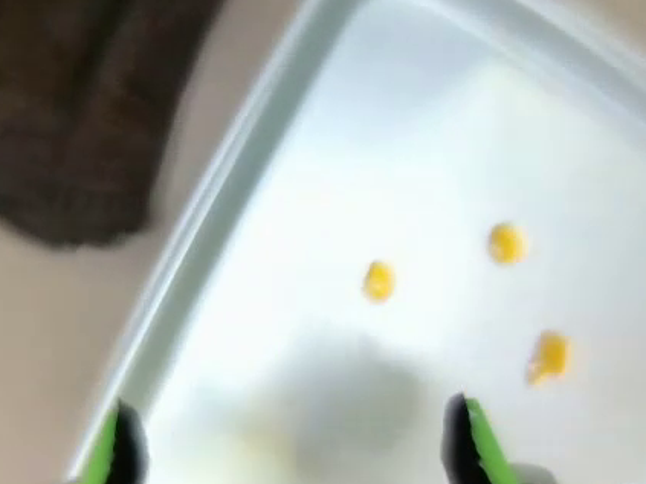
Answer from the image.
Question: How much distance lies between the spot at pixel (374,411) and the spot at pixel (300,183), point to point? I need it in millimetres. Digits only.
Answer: 106

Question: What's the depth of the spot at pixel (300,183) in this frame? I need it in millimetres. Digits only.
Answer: 244

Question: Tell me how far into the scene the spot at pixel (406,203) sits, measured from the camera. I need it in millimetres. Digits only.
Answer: 246

